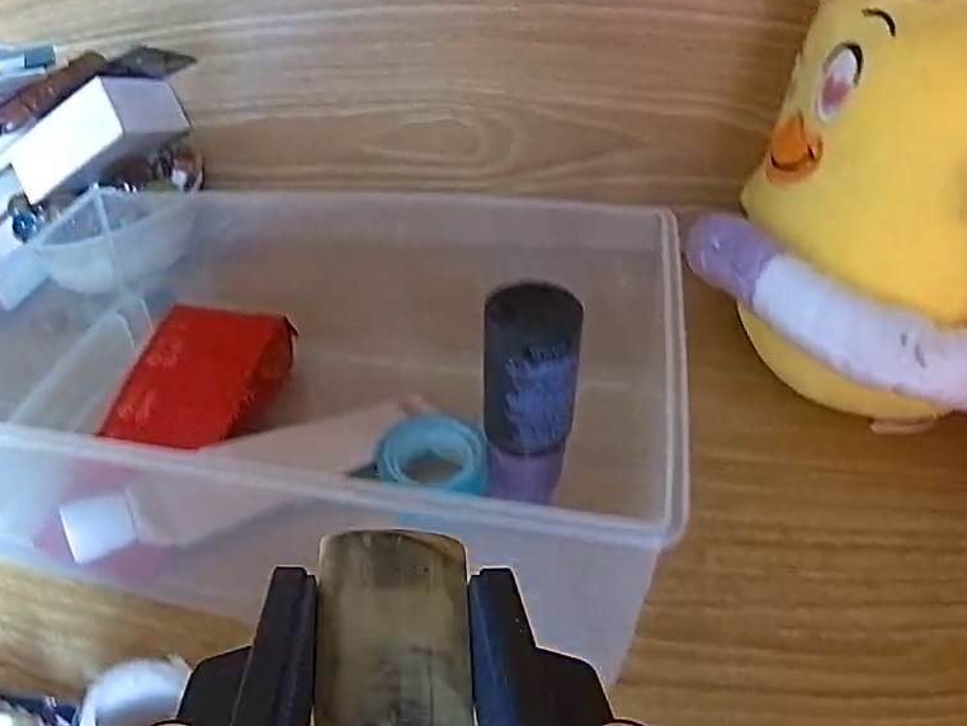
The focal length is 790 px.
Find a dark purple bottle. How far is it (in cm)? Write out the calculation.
Location: (531, 371)
Opposite edges: (483, 388), (576, 395)
Size in pixels = √((576 - 483)² + (395 - 388)²) = 93 px
True size ≈ 2.5 cm
Depth = focal length · true size / size in pixels = 790 · 2.5 / 93 = 21.2 cm
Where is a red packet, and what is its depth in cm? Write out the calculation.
Location: (194, 371)
Opposite edges: (129, 371), (283, 388)
Size in pixels = √((283 - 129)² + (388 - 371)²) = 155 px
True size ≈ 6.5 cm
Depth = focal length · true size / size in pixels = 790 · 6.5 / 155 = 33.1 cm
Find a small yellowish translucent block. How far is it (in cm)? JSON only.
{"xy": [391, 650], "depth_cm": 11.1}
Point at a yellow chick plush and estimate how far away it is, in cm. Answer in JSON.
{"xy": [907, 218], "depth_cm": 20.2}
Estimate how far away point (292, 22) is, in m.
0.371
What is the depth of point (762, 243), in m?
0.239
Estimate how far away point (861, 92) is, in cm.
21.0
